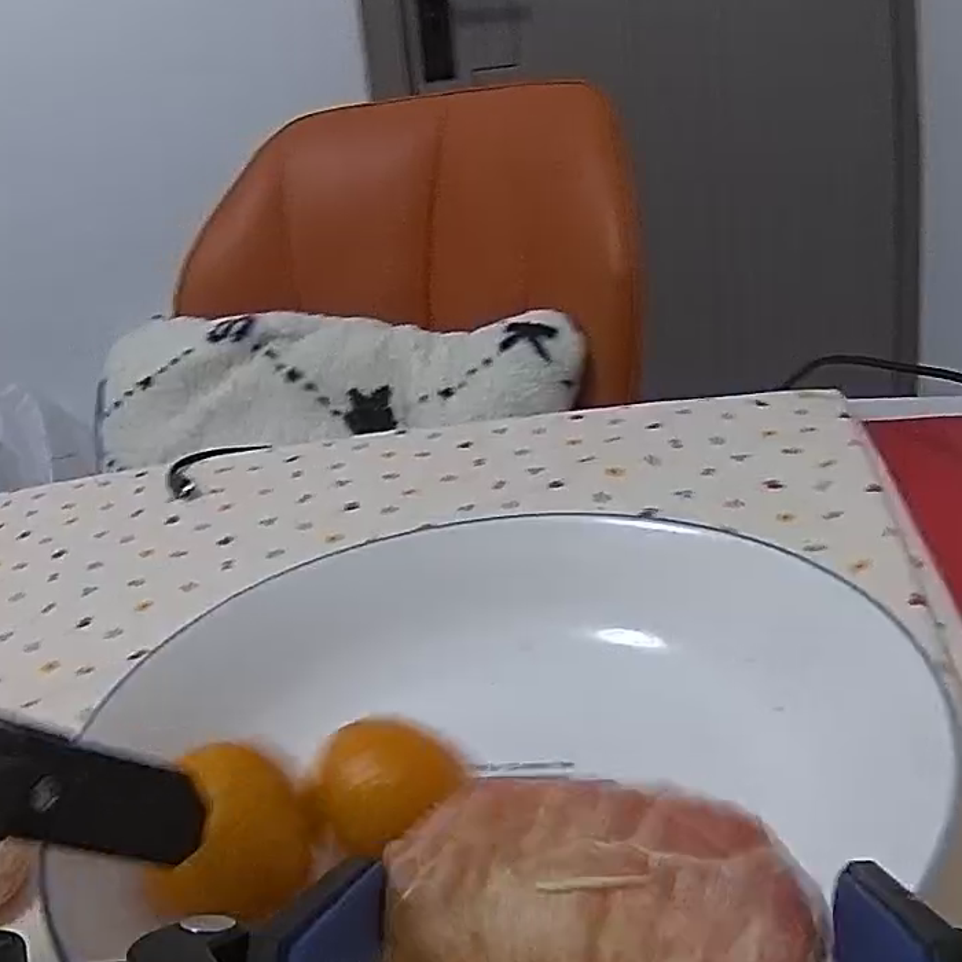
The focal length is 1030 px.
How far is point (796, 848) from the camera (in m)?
0.220
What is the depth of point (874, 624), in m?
0.248
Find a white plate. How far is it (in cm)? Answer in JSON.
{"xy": [636, 649], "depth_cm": 28.9}
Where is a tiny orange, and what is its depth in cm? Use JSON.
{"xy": [377, 774], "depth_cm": 21.6}
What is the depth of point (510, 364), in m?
0.769
